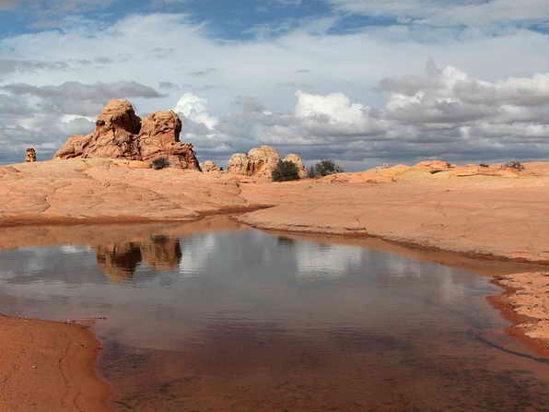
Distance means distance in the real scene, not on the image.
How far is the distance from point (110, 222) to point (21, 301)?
2533cm

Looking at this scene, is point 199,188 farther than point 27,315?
Yes

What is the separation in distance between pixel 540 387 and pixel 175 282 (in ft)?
40.2

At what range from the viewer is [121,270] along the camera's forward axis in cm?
2264

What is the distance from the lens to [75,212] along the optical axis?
42.7 metres

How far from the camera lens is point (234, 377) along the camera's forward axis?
36.5ft

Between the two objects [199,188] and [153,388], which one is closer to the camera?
[153,388]

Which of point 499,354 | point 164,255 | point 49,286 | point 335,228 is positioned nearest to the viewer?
point 499,354

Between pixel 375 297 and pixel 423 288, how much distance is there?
2.31 meters

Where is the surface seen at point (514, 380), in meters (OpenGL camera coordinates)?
(4.43, -3.27, -11.72)

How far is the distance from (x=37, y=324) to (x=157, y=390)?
473 centimetres

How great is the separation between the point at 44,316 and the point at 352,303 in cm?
883

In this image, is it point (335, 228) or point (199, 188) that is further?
point (199, 188)

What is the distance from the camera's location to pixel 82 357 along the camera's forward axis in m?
11.6

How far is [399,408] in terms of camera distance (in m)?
10.1

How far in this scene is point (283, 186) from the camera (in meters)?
59.8

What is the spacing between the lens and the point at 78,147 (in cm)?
7669

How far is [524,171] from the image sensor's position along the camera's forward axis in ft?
202

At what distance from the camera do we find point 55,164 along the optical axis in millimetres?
59439

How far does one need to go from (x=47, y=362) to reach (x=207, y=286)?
30.8 ft

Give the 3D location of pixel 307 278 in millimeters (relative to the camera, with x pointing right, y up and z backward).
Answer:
(1128, -2638, -21614)

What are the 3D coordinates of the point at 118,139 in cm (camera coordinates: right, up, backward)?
(-2049, 872, -7507)

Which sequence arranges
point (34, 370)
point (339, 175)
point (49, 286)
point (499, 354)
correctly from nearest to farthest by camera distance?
point (34, 370) → point (499, 354) → point (49, 286) → point (339, 175)
